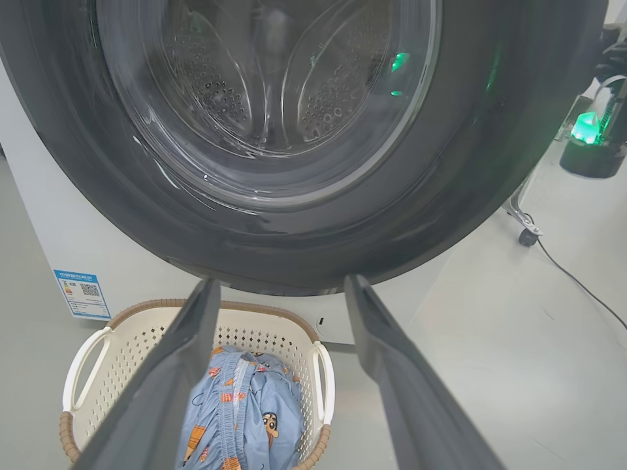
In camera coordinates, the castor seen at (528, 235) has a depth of 108.7 cm.
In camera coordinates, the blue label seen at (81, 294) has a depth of 47.0 cm.
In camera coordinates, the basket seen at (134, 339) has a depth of 42.1 cm.
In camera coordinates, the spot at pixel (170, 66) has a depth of 34.5 cm.
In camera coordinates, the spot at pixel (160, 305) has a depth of 43.0 cm.
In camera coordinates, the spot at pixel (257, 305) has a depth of 46.9 cm.
